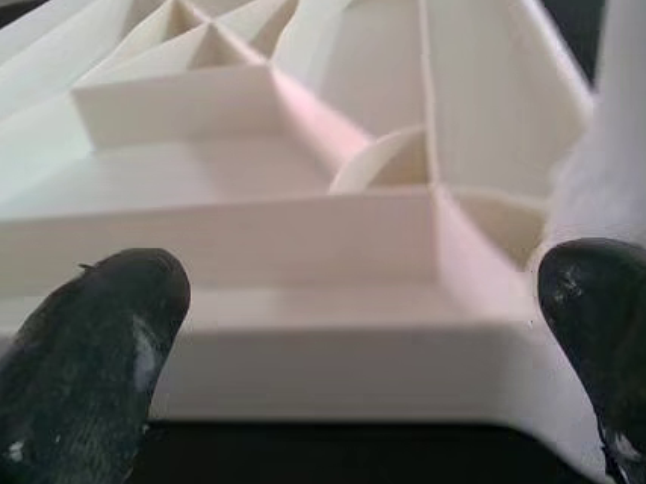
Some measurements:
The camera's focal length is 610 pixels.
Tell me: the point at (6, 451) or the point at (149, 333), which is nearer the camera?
the point at (6, 451)
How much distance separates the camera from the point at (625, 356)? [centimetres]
7.6cm
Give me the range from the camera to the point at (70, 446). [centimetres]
6.2cm
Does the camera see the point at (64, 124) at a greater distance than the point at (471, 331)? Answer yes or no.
yes
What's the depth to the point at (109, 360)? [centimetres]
7.1cm
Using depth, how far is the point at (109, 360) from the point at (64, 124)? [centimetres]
21.7cm
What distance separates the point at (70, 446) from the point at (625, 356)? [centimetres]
6.4cm
